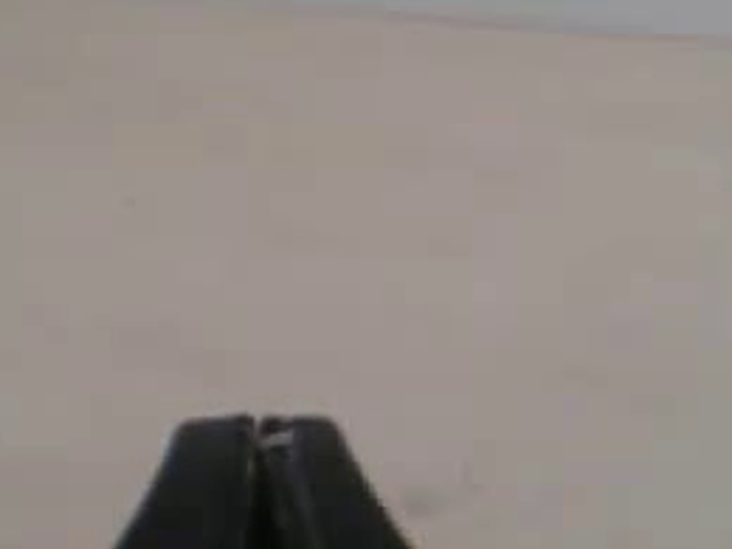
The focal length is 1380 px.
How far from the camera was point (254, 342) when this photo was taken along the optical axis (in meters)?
0.456

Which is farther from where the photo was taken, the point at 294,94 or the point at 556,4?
the point at 556,4

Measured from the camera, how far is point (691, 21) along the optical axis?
26.87 inches

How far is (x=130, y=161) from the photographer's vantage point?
1.780 ft

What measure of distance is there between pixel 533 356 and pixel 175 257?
0.129 meters

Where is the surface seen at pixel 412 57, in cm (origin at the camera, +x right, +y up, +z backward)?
(2.2, 10.1, -64.4)

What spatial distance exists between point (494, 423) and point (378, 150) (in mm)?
168

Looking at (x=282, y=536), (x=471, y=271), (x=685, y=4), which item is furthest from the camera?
(x=685, y=4)

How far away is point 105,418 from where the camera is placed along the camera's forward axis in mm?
418

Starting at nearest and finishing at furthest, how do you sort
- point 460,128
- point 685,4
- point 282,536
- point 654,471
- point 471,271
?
point 282,536
point 654,471
point 471,271
point 460,128
point 685,4

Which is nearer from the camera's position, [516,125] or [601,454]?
[601,454]

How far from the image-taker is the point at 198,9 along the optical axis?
2.191 feet

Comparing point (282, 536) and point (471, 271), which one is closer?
point (282, 536)

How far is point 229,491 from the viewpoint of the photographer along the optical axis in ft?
0.332

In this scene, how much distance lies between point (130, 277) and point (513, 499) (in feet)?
0.508

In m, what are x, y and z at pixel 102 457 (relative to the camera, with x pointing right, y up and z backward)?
(-0.077, -0.053, -0.405)

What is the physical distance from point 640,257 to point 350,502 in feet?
1.415

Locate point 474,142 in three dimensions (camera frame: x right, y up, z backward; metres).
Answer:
(0.045, 0.055, -0.580)

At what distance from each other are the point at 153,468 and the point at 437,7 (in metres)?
0.348

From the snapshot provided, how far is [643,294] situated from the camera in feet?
1.643

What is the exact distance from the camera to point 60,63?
0.608 m

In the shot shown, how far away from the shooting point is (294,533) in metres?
0.096

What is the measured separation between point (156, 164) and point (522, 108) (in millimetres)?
168
